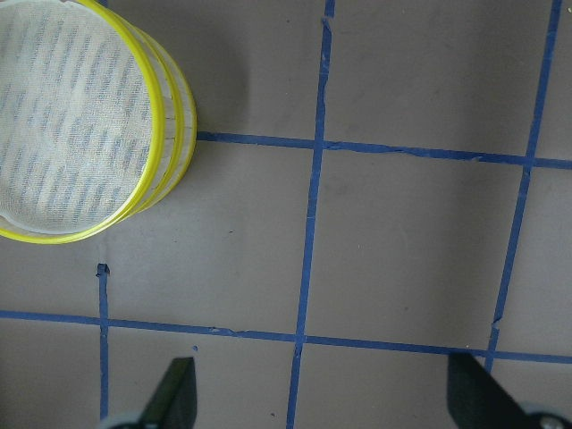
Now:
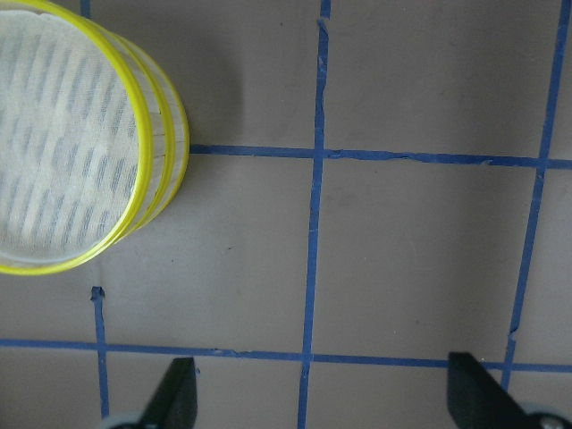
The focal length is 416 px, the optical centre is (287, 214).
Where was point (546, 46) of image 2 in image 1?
[536, 51]
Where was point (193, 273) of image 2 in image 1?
[195, 254]
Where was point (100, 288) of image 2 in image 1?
[105, 265]
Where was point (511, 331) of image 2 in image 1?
[495, 320]
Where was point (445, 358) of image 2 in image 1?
[433, 346]
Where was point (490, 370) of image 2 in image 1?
[473, 357]
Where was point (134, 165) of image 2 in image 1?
[146, 146]
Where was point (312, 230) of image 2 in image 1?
[309, 217]
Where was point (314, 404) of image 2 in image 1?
[305, 384]
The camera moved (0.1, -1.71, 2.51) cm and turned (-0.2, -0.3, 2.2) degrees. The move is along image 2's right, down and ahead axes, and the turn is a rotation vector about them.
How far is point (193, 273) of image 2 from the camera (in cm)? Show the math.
In image 1: (195, 254)
Lens distortion: small
Without the rotation = (195, 254) rotated by (0.2, 0.3, -2.2) degrees = (199, 256)
Disparity in y = 256 - 273 = -17 px
Pixels from centre = 256 - 214 = 42 px
Depth = (focal length * move down - pixels from centre * move ahead) / disparity = (416 * (-1.71) - 42 * 2.51) / (-17) = (-711.36 - 105.42) / (-17) = -816.78 / (-17) = 48.0 cm
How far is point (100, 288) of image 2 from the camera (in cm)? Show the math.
In image 1: (105, 265)
Lens distortion: small
Without the rotation = (105, 265) rotated by (0.2, 0.3, -2.2) degrees = (110, 270)
Disparity in y = 270 - 288 = -18 px
Pixels from centre = 270 - 214 = 56 px
Depth = (focal length * move down - pixels from centre * move ahead) / disparity = (416 * (-1.71) - 56 * 2.51) / (-18) = (-711.36 - 140.56) / (-18) = -851.92 / (-18) = 47.3 cm
